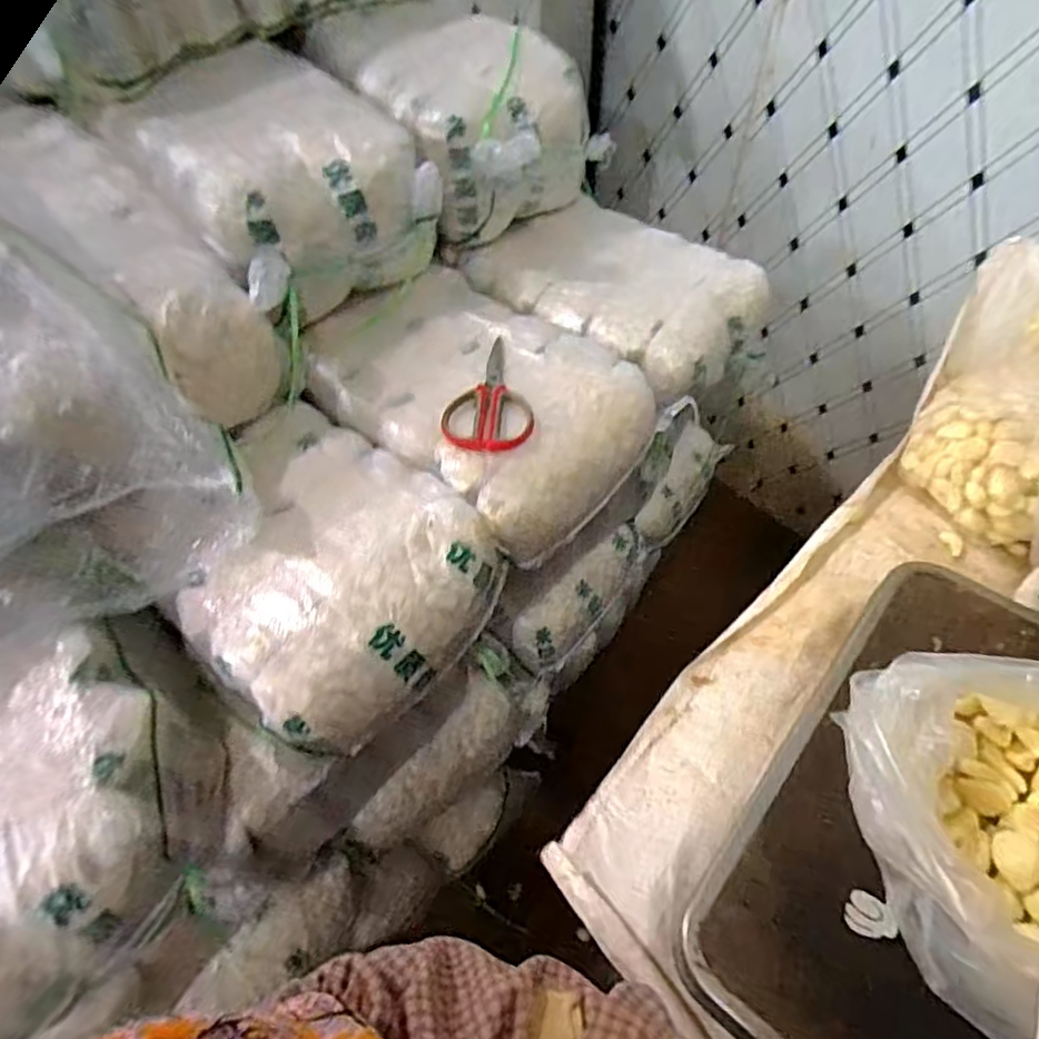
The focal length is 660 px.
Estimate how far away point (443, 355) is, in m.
0.744
